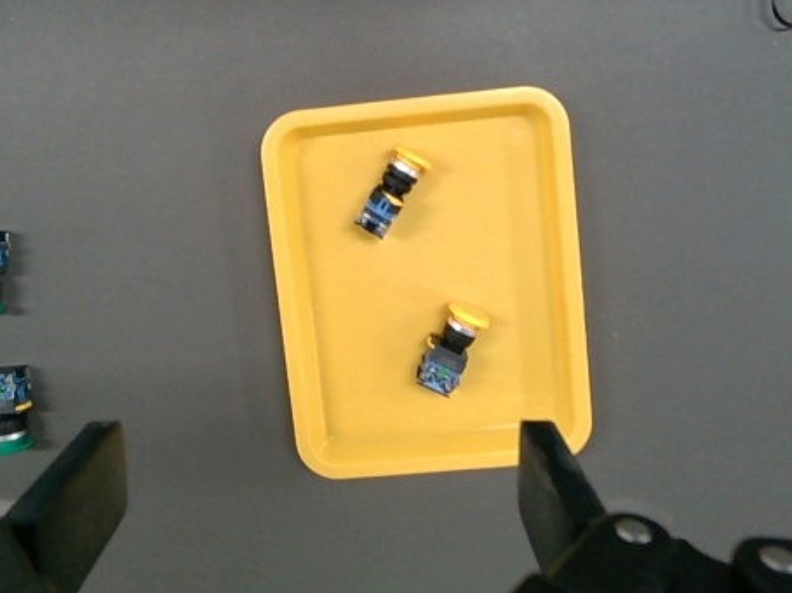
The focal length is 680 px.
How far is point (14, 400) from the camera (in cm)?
62.9
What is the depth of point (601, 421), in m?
0.619
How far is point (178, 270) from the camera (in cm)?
63.4
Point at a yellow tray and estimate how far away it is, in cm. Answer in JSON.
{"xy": [481, 235], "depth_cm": 60.9}
